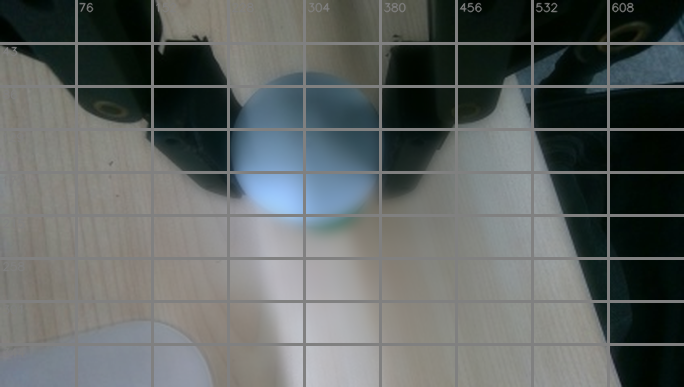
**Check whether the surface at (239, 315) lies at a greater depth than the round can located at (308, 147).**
Yes

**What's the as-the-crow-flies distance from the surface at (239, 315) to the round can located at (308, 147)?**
8.1 centimetres

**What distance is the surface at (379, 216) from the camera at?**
14.0 centimetres

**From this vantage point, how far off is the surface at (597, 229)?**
22.4 centimetres

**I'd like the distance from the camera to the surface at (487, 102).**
6.7 centimetres

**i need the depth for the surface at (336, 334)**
13.3 centimetres

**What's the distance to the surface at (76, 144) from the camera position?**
14.4 centimetres

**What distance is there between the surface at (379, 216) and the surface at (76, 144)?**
12.9 centimetres

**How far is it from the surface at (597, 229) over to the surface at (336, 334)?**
19.2 centimetres

